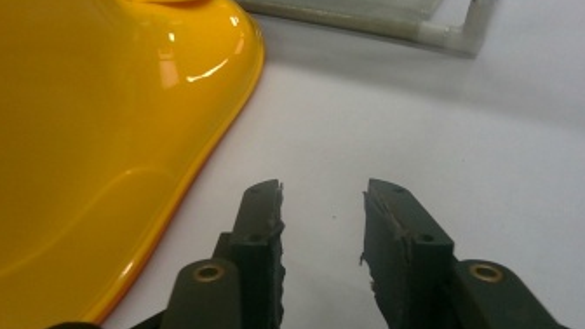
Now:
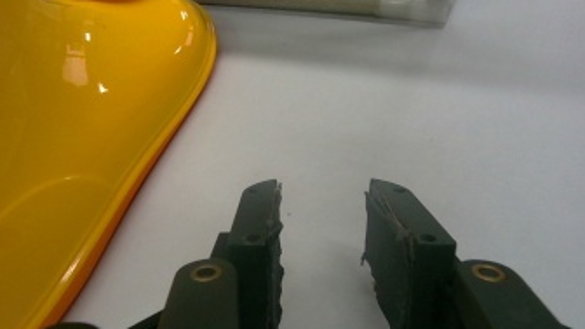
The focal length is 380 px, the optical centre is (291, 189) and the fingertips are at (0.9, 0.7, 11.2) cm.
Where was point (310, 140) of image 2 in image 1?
[350, 151]
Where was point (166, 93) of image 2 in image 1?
[217, 95]
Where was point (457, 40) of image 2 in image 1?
[486, 71]
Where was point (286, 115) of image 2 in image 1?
[328, 126]
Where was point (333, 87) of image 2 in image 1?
[371, 104]
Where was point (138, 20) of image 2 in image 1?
[197, 25]
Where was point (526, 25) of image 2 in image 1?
[551, 63]
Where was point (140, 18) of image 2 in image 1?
[198, 23]
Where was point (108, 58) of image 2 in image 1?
[170, 58]
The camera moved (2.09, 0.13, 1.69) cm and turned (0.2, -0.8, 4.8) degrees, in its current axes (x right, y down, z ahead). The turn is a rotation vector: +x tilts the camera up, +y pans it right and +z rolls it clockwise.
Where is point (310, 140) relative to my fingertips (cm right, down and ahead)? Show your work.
Same point in image 1: (350, 151)
Lens distortion: small
With the camera's turn undone = (350, 151) rotated by (-0.2, 0.8, -4.8) degrees = (352, 147)
Parallax in x = 352 − 310 = 42 px
Pixels from centre = 352 − 291 = 61 px
Depth = (focal length × move right − pixels from centre × move ahead) ÷ parallax = (380 × 2.09 − 61 × 1.69) ÷ 42 = (794.2 − 103.09) ÷ 42 = 691.11 ÷ 42 = 16.5 cm
Right of the camera = (x − centre x) × depth ÷ focal length = (310 − 291) × 16.5 ÷ 380 = 0.8 cm
Down from the camera = (y − centre y) × depth ÷ focal length = (140 − 189) × 16.5 ÷ 380 = -2.1 cm
From the fingertips = (right, down, depth) − fingertips = (0.8, -2.1, 16.5) − (0.9, 0.7, 11.2) = (-0.1, -2.8, 5.3) cm
If I closed now, would that point be between the fingertips? no
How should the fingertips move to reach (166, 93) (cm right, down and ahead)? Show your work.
Same point in image 1: (217, 95)
Lens distortion: small
With the camera's turn undone = (217, 95) rotated by (-0.2, 0.8, -4.8) degrees = (215, 103)
Parallax in x = 215 − 166 = 49 px
Pixels from centre = 215 − 291 = -76 px
Depth = (focal length × move right − pixels from centre × move ahead) ÷ parallax = (380 × 2.09 − (-76) × 1.69) ÷ 49 = (794.2 − (-128.44)) ÷ 49 = 922.64 ÷ 49 = 18.8 cm
Right of the camera = (x − centre x) × depth ÷ focal length = (166 − 291) × 18.8 ÷ 380 = -6.2 cm
Down from the camera = (y − centre y) × depth ÷ focal length = (93 − 189) × 18.8 ÷ 380 = -4.7 cm
From the fingertips = (right, down, depth) − fingertips = (-6.2, -4.7, 18.8) − (0.9, 0.7, 11.2) = (-7.1, -5.4, 7.6) cm
If I closed now, would that point be between the fingertips? no
